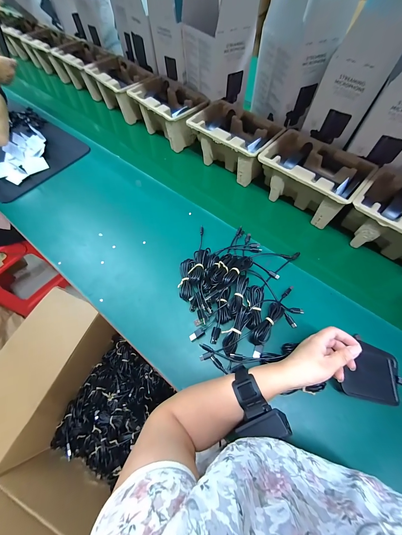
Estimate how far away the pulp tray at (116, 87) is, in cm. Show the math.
Opposite edges: (84, 68), (141, 113)
Real size ≈ 25.2 cm
Apparent size = √((141 - 84)² + (113 - 68)²) = 73 px
Focal length ≈ 210 px
Distance = focal length × real size / apparent size = 210 × 25.2 / 73 = 72.5 cm
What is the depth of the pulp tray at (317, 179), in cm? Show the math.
Opposite edges: (263, 151), (351, 202)
Real size ≈ 25.5 cm
Apparent size = √((351 - 263)² + (202 - 151)²) = 102 px
Distance = focal length × real size / apparent size = 210 × 25.5 / 102 = 52.5 cm
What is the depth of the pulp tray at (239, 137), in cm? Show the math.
Opposite edges: (186, 122), (261, 166)
Real size ≈ 24.5 cm
Apparent size = √((261 - 186)² + (166 - 122)²) = 87 px
Distance = focal length × real size / apparent size = 210 × 24.5 / 87 = 59.1 cm
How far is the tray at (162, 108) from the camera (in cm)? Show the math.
Opposite edges: (127, 91), (195, 139)
Real size ≈ 26.4 cm
Apparent size = √((195 - 127)² + (139 - 91)²) = 83 px
Distance = focal length × real size / apparent size = 210 × 26.4 / 83 = 66.8 cm
